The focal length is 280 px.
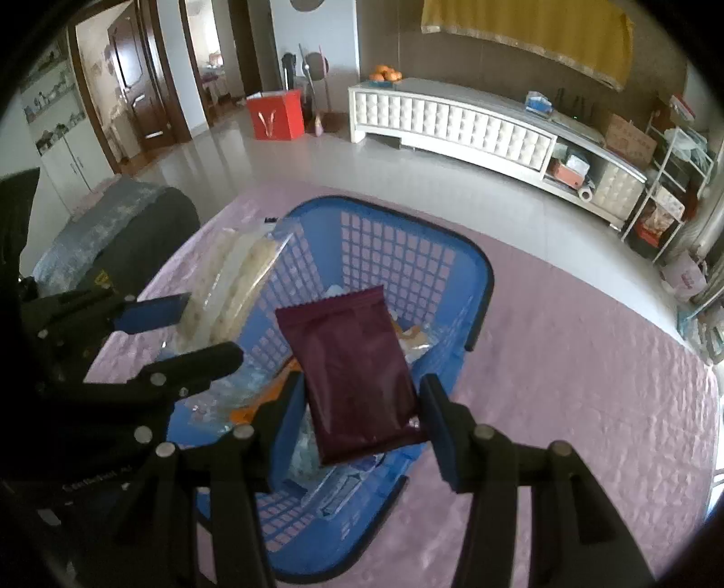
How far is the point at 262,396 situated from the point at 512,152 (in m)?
1.53

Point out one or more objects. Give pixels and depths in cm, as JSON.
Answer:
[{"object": "red box", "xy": [276, 113], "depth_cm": 142.8}, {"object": "floor", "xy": [281, 149], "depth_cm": 154.9}]

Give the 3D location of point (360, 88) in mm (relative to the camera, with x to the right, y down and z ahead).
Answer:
(-13, -1225, 1193)

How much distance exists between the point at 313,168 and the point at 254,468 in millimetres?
1554

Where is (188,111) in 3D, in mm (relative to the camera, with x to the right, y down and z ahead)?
(-1720, -1922, 1794)

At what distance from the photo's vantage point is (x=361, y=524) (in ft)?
0.34

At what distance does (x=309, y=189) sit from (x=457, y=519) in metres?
0.54

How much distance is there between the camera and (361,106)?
129.3 centimetres

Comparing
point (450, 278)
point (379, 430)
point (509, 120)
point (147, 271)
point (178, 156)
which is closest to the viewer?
point (379, 430)

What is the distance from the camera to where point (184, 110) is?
1.74 meters

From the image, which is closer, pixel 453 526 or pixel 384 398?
pixel 384 398

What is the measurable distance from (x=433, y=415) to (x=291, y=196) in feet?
1.52

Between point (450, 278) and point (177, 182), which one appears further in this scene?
point (177, 182)

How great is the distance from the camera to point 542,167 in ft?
3.57

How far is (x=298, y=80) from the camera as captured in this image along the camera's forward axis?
1.43 metres

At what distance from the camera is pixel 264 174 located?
139.1 cm

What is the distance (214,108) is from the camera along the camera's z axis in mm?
2712

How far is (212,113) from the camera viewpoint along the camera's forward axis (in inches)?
97.09
